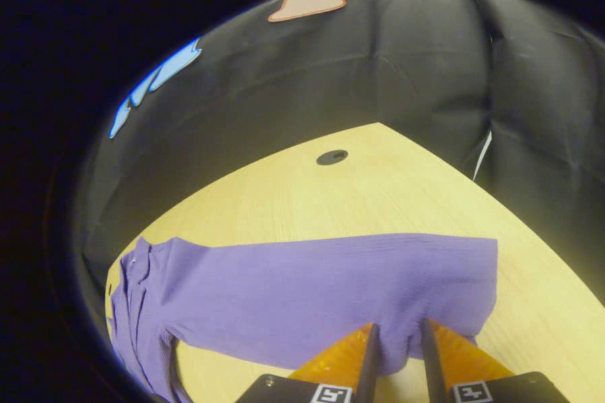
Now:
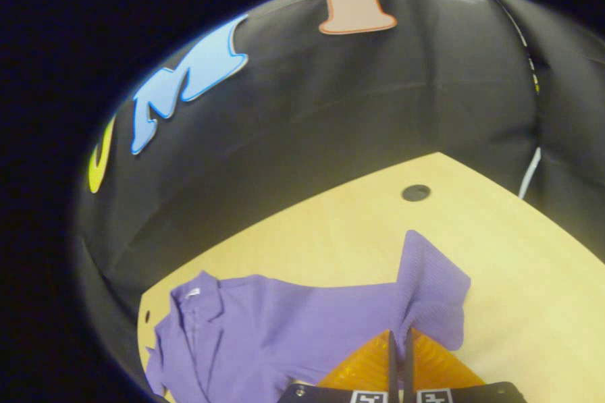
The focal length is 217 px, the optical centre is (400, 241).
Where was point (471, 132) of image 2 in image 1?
[413, 102]
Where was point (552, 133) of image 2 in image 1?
[504, 103]
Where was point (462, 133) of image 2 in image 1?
[402, 103]
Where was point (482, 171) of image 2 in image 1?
[425, 142]
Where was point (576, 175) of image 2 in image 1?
[531, 148]
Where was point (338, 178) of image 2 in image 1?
[271, 148]
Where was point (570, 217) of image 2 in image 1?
[524, 196]
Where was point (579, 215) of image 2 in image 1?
[534, 193]
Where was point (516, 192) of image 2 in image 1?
[466, 167]
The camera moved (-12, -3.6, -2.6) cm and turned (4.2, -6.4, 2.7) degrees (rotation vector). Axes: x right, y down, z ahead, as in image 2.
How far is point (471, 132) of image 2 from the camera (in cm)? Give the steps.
Match in image 1: (413, 102)
Lens distortion: too large to triangulate
Depth: about 47.1 cm
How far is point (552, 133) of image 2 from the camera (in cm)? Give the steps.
Match in image 1: (504, 103)
Lens distortion: too large to triangulate
Depth: about 39.0 cm
